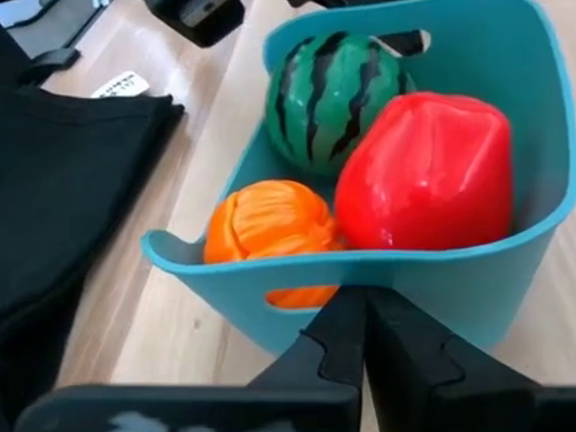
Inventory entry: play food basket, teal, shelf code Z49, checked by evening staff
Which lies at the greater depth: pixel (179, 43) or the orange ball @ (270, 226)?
pixel (179, 43)
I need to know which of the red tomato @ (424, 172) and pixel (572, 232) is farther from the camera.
pixel (572, 232)
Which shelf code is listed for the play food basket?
Z49
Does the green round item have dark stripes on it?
Yes, it does.
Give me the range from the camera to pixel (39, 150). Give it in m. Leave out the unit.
0.264
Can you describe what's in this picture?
A teal plastic basket on a wooden surface holds a striped green melon-like item, a glossy red one and an orange one, with black fabric to the left and a black gripper at the bottom edge.
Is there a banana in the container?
No, there isn't a banana in it.
